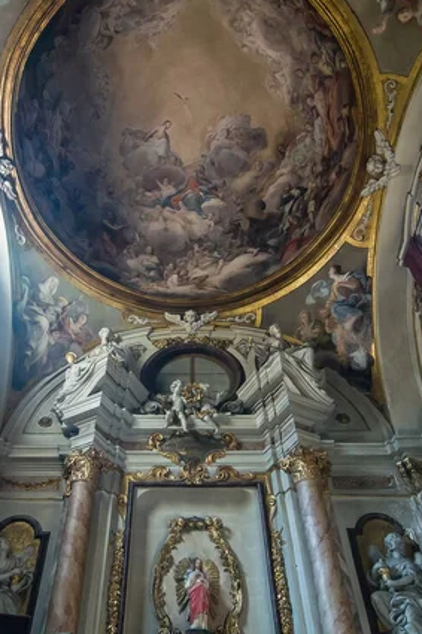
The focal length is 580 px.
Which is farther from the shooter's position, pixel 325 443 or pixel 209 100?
pixel 209 100

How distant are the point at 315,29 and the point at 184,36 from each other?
2989 mm

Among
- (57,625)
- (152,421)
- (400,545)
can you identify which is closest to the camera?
(57,625)

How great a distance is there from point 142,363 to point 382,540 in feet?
20.5

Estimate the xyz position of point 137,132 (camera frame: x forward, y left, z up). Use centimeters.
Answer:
(1417, 175, 437)

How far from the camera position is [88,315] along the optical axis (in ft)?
43.8

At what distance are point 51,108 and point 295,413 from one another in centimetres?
833

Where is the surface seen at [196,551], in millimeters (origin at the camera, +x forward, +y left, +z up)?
(9616, 253, -4002)

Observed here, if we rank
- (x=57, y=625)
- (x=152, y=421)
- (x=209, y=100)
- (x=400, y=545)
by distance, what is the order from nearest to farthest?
(x=57, y=625), (x=400, y=545), (x=152, y=421), (x=209, y=100)

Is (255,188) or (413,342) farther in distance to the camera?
(255,188)

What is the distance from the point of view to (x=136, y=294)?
546 inches

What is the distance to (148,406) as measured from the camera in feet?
38.7

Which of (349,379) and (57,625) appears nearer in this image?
(57,625)

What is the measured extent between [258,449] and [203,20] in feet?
30.5

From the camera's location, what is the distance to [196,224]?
14.5 meters

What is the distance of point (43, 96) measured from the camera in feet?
41.2

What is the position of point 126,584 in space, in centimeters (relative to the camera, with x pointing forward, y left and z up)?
(889, 135, -425)

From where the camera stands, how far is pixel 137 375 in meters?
12.8

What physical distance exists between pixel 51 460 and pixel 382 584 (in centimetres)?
626

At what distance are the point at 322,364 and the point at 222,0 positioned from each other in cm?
802

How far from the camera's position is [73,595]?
320 inches

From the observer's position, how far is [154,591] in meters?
8.91

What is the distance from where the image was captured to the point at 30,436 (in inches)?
450
